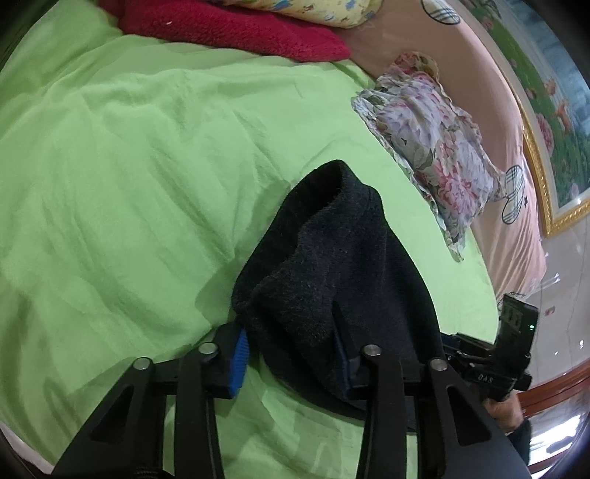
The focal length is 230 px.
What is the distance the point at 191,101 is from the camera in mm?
127

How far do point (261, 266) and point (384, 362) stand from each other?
2.98 inches

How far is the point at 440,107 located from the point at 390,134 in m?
0.162

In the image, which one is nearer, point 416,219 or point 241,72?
point 241,72

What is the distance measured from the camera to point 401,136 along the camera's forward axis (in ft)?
1.243

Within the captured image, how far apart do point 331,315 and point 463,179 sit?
51.0 cm

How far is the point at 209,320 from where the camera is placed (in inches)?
3.95

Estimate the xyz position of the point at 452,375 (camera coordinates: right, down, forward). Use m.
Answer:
(0.057, 0.045, 0.056)

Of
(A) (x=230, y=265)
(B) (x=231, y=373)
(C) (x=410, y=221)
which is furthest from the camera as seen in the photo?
(C) (x=410, y=221)

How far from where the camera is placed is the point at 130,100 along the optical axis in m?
0.098

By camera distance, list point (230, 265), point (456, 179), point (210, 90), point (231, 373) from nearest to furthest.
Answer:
point (231, 373) < point (230, 265) < point (210, 90) < point (456, 179)

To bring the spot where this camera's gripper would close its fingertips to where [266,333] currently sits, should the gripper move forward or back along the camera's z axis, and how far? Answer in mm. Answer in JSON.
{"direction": "back", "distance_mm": 31}

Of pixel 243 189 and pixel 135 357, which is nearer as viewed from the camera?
pixel 135 357

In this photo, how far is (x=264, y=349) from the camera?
0.101 metres

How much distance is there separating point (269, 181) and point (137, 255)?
0.321ft

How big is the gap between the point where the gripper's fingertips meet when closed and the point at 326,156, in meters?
0.153

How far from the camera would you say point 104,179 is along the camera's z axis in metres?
0.083

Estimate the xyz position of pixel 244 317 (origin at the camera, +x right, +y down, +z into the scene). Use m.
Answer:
(-0.021, 0.032, 0.100)

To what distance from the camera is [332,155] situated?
220mm

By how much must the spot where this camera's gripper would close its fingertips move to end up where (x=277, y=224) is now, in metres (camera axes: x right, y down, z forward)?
(-0.007, -0.048, 0.001)

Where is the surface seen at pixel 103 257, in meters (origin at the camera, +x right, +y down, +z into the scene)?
(-0.083, 0.004, 0.076)

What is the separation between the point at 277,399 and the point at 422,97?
55.6cm

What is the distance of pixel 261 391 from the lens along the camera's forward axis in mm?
101

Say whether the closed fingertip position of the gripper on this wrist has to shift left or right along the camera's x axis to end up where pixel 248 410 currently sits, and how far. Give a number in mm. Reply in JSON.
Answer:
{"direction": "left", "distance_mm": 21}

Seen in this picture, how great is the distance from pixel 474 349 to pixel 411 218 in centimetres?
22.0

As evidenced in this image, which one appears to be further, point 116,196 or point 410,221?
point 410,221

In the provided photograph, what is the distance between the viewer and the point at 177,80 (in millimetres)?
119
